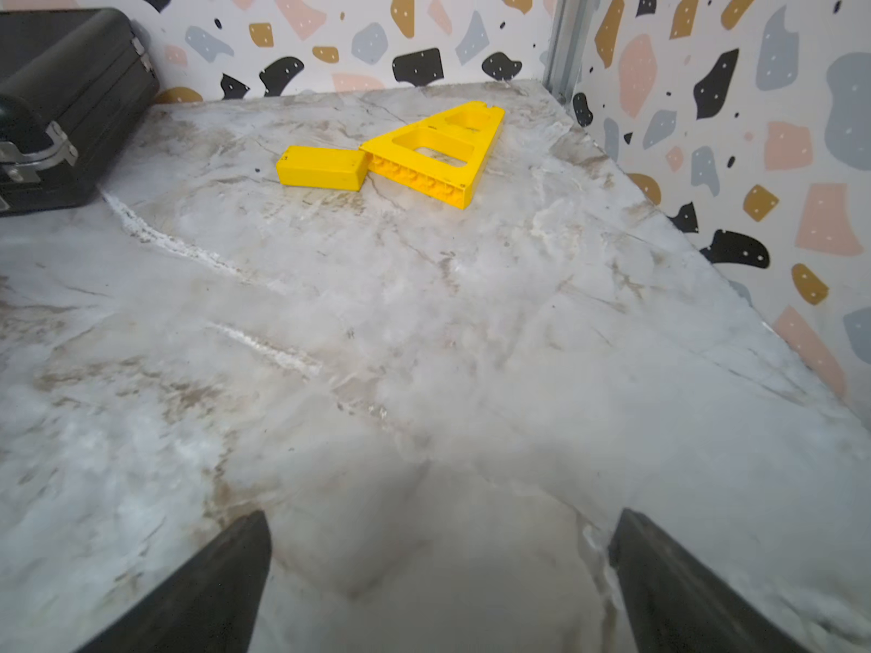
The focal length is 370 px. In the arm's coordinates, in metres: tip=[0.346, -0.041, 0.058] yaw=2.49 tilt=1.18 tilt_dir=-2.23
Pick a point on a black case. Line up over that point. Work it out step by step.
Black case: pixel (43, 82)
Where the gripper would land: (443, 570)
Gap right in the picture ≈ -0.249 m
Gap up in the picture ≈ 0.225 m
Picture right, in the arm's axes = (cos(yaw), sin(yaw)) = (cos(2.49), sin(2.49)) = (-0.795, 0.606)
Picture up, in the arm's axes = (-sin(yaw), cos(yaw)) = (-0.606, -0.795)
Move = gap right · picture right + gap up · picture up = -0.249 · (-0.795, 0.606) + 0.225 · (-0.606, -0.795) = (0.062, -0.330) m
Goal = tip + move = (0.346, -0.041) + (0.062, -0.330) = (0.408, -0.371) m
Length of the move = √(0.062² + (-0.330)²) = 0.336 m
Lined up before moving (within 0.02 m)? 0.336 ≥ 0.02, so no
